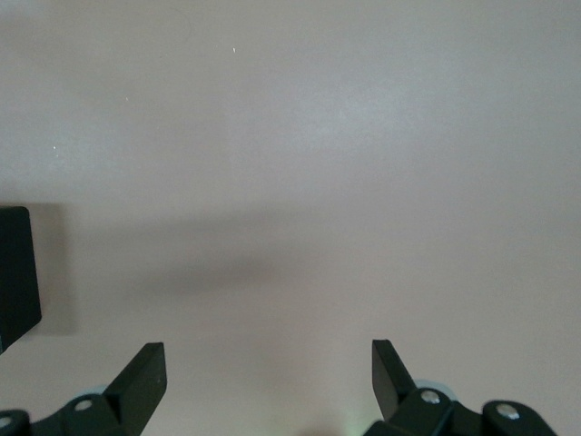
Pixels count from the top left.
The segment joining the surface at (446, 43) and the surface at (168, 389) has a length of 0.794 m.
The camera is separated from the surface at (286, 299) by 0.642 m.
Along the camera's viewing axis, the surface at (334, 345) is 0.657 m out.
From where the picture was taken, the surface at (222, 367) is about 0.671 m away.
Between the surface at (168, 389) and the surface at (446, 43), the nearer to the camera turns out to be the surface at (446, 43).
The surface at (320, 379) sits 0.670 m from the camera.
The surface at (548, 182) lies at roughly 0.591 m from the camera.
